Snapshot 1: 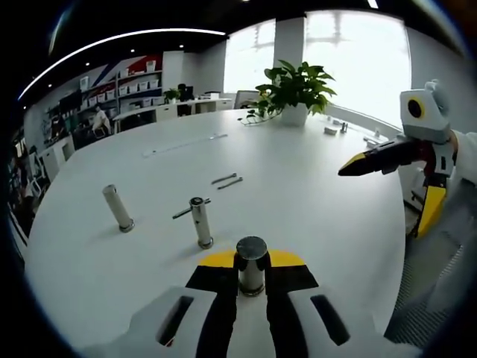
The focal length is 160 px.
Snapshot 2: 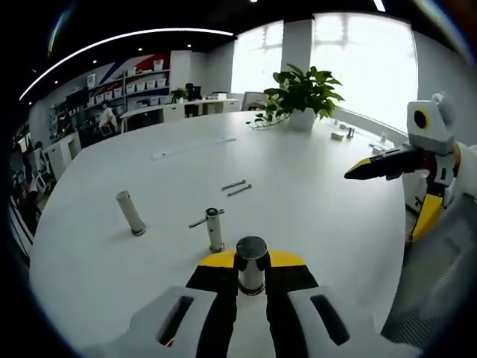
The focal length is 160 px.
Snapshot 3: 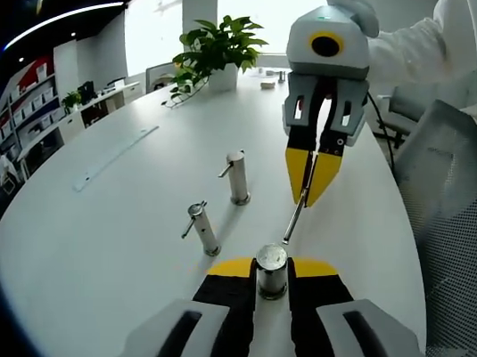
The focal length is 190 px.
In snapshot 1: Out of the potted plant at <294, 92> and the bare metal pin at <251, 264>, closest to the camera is the bare metal pin.
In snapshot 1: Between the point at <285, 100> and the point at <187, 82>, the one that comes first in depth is the point at <285, 100>.
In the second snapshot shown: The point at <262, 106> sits 179.2 centimeters from the camera.
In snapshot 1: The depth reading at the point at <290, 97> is 64.7 centimeters.
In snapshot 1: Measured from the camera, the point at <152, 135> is 56.2 centimeters away.
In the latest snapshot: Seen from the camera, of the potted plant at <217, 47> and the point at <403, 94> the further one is the point at <403, 94>.
